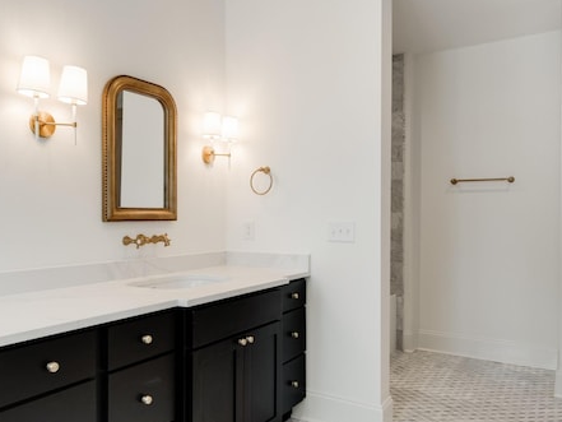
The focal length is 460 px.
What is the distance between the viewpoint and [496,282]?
12.9 feet

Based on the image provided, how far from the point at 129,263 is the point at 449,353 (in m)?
2.97

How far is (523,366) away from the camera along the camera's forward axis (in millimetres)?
3761

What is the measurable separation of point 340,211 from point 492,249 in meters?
1.93

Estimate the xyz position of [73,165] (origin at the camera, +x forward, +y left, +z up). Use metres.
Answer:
(2.07, 0.95, 0.21)

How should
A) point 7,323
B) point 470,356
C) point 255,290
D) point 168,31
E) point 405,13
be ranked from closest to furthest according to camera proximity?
point 7,323, point 255,290, point 168,31, point 405,13, point 470,356

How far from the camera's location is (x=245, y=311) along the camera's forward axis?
2112 mm

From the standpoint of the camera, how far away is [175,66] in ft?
8.73

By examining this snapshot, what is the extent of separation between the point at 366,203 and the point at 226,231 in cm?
97

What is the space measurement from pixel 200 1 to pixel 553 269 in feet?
10.6

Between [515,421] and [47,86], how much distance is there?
2.99 metres

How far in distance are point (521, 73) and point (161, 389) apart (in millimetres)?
3642

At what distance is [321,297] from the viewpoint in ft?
8.87

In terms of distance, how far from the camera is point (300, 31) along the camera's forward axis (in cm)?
280

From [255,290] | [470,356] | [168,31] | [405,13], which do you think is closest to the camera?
[255,290]

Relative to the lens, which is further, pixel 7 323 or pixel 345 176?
pixel 345 176

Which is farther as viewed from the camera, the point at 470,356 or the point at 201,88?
the point at 470,356

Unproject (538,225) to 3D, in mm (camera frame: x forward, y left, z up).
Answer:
(3776, -2008, -113)

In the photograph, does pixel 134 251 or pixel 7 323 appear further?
pixel 134 251

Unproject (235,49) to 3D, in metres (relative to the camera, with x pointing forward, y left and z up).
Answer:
(3.03, 0.30, 1.05)

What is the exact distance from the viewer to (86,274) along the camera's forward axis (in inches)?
82.9

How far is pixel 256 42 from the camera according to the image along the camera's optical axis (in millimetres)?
2951

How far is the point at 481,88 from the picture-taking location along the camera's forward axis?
400cm
